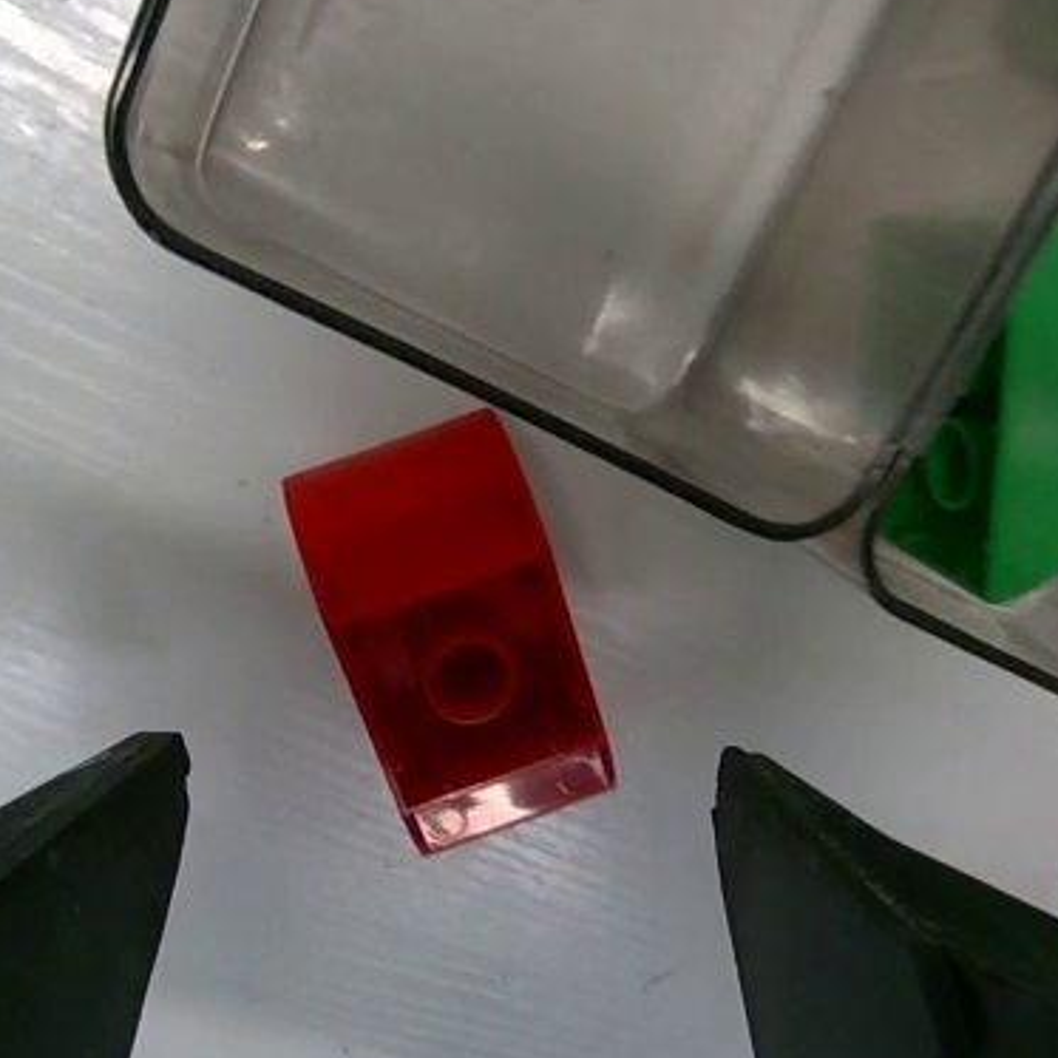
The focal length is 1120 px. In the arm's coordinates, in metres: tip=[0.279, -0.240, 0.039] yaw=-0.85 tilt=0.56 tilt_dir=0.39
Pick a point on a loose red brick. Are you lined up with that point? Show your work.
Loose red brick: pixel (446, 636)
Where the gripper would land: (433, 745)
Gap right in the picture ≈ 0.002 m
Gap up in the picture ≈ 0.016 m
Picture right, in the arm's axes = (cos(yaw), sin(yaw)) = (cos(-0.85), sin(-0.85)) = (0.660, -0.751)
Picture up, in the arm's axes = (-sin(yaw), cos(yaw)) = (0.751, 0.660)
Move = gap right × picture right + gap up × picture up = 0.002 × (0.660, -0.751) + 0.016 × (0.751, 0.660) = (0.013, 0.009) m
New position = tip + move = (0.279, -0.240) + (0.013, 0.009) = (0.292, -0.231) m
Length of the move = √(0.013² + 0.009²) = 0.016 m
Lined up (within 0.02 m)? 0.016 < 0.02, so yes
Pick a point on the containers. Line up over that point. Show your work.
Containers: pixel (489, 182)
Where the gripper would land: (433, 745)
Gap right in the picture ≈ 0.011 m
Gap up in the picture ≈ 0.074 m
Picture right, in the arm's axes = (cos(yaw), sin(yaw)) = (cos(-0.85), sin(-0.85)) = (0.660, -0.751)
Picture up, in the arm's axes = (-sin(yaw), cos(yaw)) = (0.751, 0.660)
Move = gap right × picture right + gap up × picture up = 0.011 × (0.660, -0.751) + 0.074 × (0.751, 0.660) = (0.063, 0.041) m
New position = tip + move = (0.279, -0.240) + (0.063, 0.041) = (0.342, -0.199) m
Length of the move = √(0.063² + 0.041²) = 0.075 m
Already lined up (within 0.02 m)? 0.075 ≥ 0.02, so no
